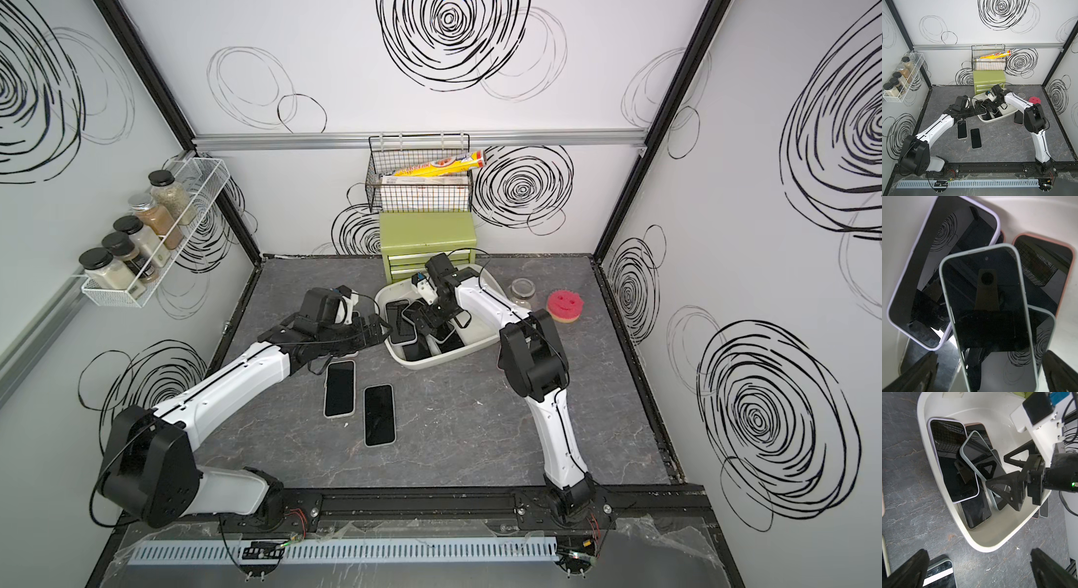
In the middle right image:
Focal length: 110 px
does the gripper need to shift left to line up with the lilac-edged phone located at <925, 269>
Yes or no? Yes.
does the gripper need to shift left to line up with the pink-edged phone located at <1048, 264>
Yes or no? No.
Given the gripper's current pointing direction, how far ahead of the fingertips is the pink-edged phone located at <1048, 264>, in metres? 0.064
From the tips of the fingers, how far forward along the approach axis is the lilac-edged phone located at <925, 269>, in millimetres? 57
